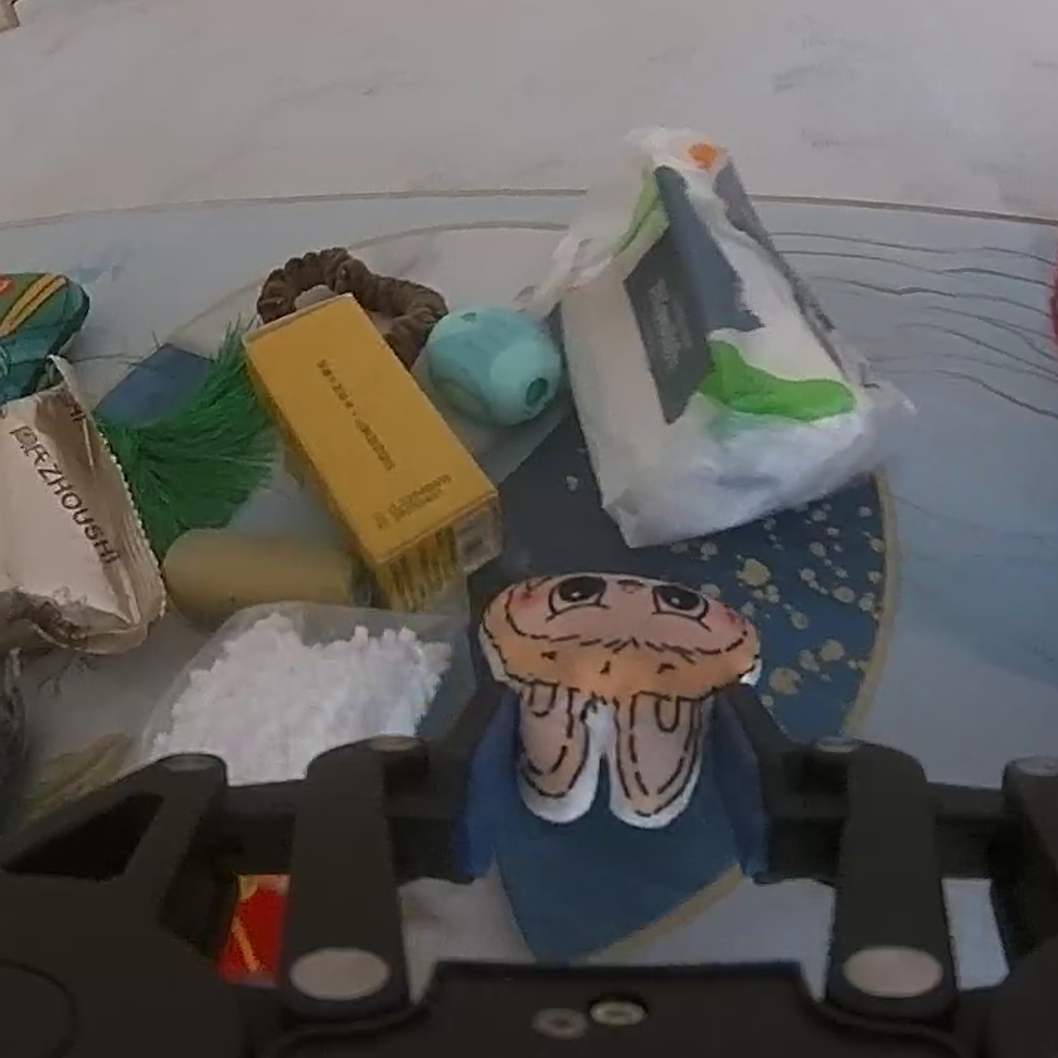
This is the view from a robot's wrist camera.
**Can you estimate how wide the yellow box located at (391, 470) actually is? Answer in centimeters.**
3.2

**Estimate how far the cartoon-face fabric plush located at (615, 669) lies from the yellow box located at (391, 470) in the physical scene. Answer in centimeters.**
9.3

**How far away does the yellow box located at (391, 470) sit from the point where this was shot? Answer in centimeters.**
20.1

